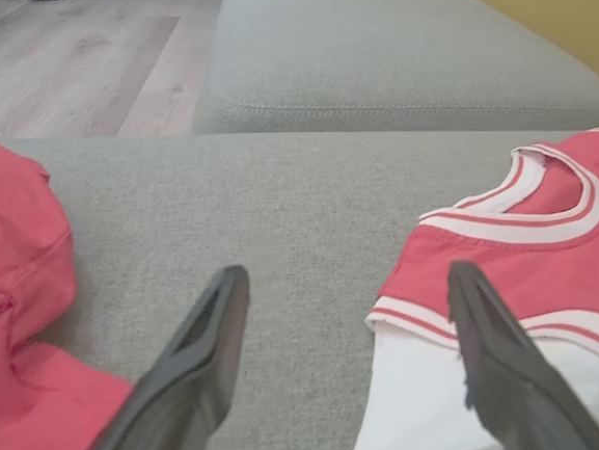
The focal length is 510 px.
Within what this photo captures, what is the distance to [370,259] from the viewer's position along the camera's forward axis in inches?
10.46

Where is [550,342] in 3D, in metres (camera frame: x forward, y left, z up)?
(0.170, -0.088, -0.041)

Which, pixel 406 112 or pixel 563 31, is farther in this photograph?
pixel 563 31

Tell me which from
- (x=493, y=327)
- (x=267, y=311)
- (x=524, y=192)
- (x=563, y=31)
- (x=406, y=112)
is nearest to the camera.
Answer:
(x=493, y=327)

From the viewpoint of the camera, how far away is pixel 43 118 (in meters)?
1.340

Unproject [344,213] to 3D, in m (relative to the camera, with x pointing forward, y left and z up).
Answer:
(0.303, -0.027, 0.007)

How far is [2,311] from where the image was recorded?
201 millimetres

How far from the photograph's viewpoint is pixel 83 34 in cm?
198.8

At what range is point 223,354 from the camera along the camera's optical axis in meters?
0.085

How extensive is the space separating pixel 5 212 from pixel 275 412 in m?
0.149

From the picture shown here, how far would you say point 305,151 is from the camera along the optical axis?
1.277 feet

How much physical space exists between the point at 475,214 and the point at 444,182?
6.4cm

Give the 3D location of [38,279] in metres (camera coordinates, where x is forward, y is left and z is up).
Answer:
(0.213, 0.104, -0.022)

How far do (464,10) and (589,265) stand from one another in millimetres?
762

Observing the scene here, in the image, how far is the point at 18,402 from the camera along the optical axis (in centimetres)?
19.0

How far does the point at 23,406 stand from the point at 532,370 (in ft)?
0.603

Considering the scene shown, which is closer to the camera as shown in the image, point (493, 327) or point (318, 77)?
point (493, 327)

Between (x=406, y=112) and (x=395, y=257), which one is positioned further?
(x=406, y=112)

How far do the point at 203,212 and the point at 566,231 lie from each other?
0.674ft

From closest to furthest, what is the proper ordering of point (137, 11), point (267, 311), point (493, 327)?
point (493, 327), point (267, 311), point (137, 11)

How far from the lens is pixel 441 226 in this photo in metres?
0.268

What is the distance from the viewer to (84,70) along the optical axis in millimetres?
1651

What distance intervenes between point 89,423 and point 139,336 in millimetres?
58
